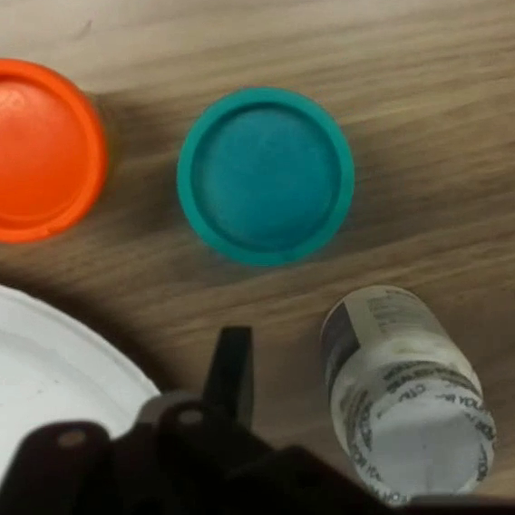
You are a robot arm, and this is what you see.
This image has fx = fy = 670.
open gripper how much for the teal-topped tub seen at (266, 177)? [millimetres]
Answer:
about 51mm
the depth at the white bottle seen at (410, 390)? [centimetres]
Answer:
about 17.6cm
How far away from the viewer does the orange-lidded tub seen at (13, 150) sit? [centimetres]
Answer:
about 18.7cm
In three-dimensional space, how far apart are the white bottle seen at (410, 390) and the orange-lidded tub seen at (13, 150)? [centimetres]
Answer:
about 12.8cm
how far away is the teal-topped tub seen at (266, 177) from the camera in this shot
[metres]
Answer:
about 0.195m
